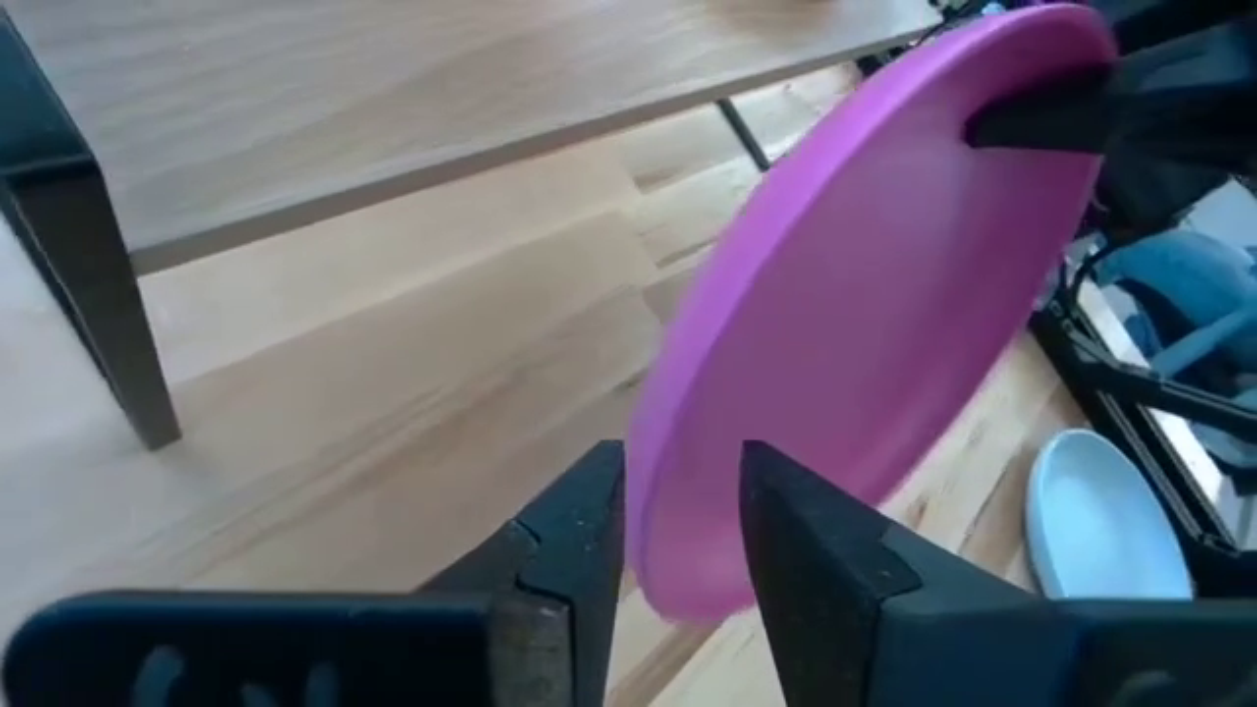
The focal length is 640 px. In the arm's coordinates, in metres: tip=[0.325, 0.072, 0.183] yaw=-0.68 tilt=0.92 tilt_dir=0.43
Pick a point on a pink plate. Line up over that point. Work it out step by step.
Pink plate: pixel (857, 305)
Where the gripper would land: (423, 580)
Gap right in the image ≈ 0.078 m
Gap up in the image ≈ 0.066 m
Image right, in the arm's axes = (cos(yaw), sin(yaw)) = (cos(-0.68), sin(-0.68)) = (0.778, -0.629)
Image up, in the arm's axes = (-sin(yaw), cos(yaw)) = (0.629, 0.778)
Move = gap right × image right + gap up × image up = 0.078 × (0.778, -0.629) + 0.066 × (0.629, 0.778) = (0.102, 0.002) m
New position = tip + move = (0.325, 0.072) + (0.102, 0.002) = (0.427, 0.074) m
Distance to move = √(0.102² + 0.002²) = 0.102 m
Already lined up (within 0.02 m)? 0.102 ≥ 0.02, so no
